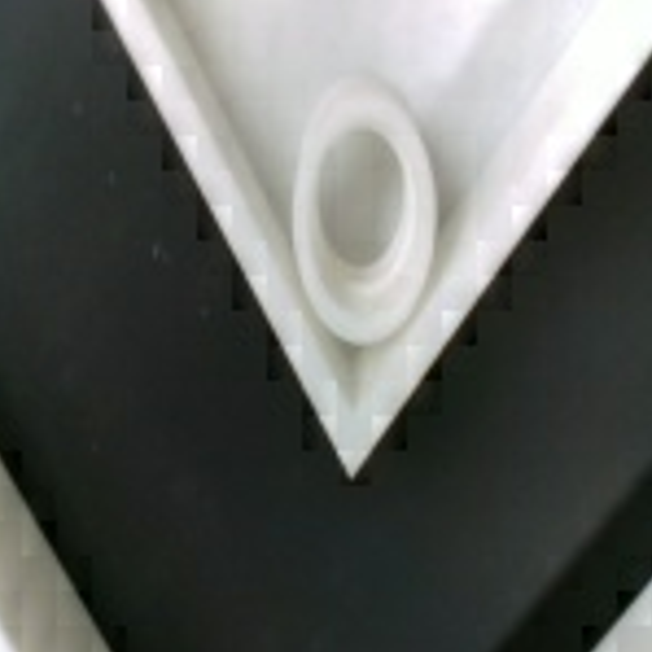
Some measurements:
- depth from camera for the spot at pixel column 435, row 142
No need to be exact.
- It's 183 millimeters away.
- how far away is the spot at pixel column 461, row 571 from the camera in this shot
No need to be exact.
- Close to 202 millimeters.
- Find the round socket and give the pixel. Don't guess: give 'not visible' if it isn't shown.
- column 365, row 207
